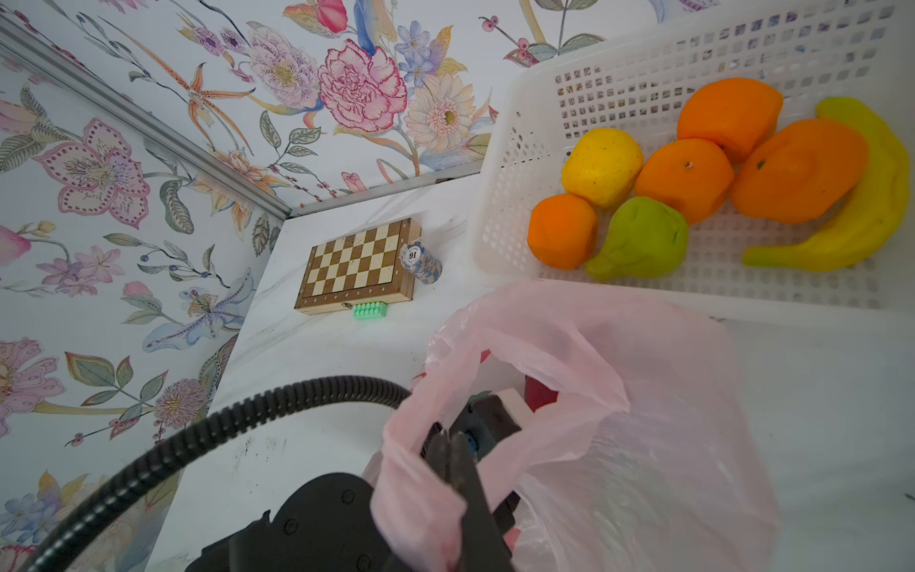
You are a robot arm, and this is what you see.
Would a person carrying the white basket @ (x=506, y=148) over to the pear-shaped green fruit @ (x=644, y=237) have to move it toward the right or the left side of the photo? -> Right
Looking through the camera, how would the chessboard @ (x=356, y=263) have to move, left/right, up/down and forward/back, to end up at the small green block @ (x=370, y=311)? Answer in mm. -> Right 32 mm, down 69 mm and back 38 mm
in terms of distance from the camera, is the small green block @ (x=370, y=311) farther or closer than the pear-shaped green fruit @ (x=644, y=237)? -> Farther
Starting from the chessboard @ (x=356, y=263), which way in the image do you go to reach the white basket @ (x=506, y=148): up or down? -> Up
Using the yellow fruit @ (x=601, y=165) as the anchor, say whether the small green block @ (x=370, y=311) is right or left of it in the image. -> Left
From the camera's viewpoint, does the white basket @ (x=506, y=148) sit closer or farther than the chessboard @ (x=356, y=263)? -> Closer
